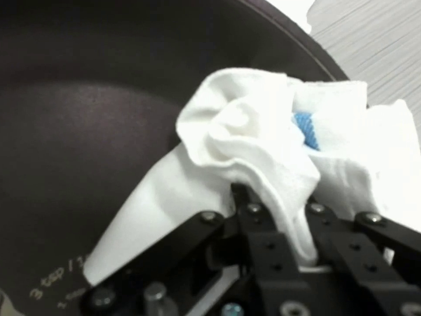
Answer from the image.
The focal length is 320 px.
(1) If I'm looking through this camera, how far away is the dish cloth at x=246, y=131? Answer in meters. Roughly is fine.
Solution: 0.15
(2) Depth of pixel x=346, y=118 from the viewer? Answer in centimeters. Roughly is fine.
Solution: 15
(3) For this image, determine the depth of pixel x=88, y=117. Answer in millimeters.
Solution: 162
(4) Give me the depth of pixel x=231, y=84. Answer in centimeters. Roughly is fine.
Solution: 15
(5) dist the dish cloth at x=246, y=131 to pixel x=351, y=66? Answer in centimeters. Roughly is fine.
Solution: 11
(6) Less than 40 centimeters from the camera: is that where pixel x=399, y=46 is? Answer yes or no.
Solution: yes
